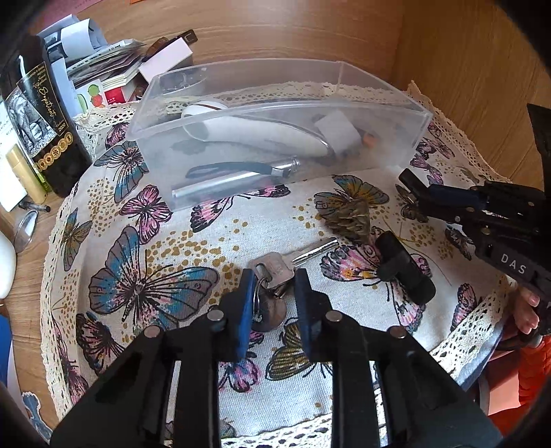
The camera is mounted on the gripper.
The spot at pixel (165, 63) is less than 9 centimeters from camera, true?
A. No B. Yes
A
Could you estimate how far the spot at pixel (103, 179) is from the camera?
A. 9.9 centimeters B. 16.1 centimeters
B
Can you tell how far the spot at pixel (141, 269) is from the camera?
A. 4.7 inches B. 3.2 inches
A
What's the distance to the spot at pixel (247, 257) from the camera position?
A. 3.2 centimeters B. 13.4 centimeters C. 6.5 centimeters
B
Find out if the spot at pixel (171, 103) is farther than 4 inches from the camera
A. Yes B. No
A
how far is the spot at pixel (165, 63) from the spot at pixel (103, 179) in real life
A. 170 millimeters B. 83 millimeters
A
